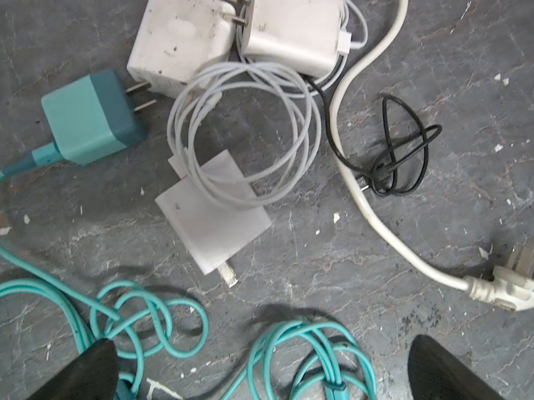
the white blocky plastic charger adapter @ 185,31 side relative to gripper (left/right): left
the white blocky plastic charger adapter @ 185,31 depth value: 7.4 in
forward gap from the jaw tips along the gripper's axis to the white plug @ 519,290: 3.1 in
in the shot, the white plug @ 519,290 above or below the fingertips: above
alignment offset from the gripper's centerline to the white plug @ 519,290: right: 6.4 in, then down: 2.1 in
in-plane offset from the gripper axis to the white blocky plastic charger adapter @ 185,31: left: 1.9 in, then up: 3.3 in
